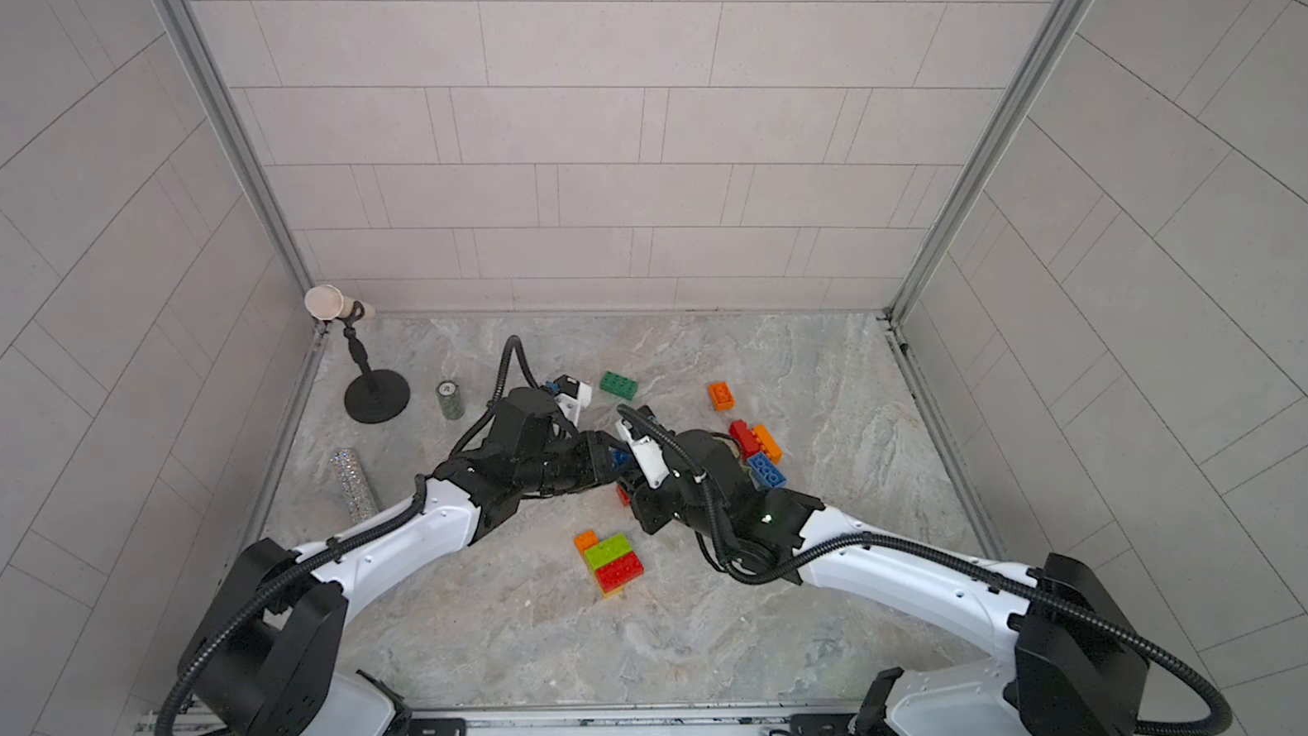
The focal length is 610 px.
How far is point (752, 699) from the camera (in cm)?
78.6
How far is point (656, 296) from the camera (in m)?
1.222
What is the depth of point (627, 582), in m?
0.861
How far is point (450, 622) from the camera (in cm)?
83.6
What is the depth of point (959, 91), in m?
0.910
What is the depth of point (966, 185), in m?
0.999
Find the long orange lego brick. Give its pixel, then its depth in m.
(769, 442), 1.004 m
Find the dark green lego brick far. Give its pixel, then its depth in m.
(618, 384), 1.087 m
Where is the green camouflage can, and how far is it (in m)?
(449, 391), 1.007 m
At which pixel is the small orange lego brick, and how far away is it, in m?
(723, 400), 1.064 m
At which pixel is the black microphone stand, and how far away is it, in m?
(377, 396), 1.066 m
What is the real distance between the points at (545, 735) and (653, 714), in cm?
13.8
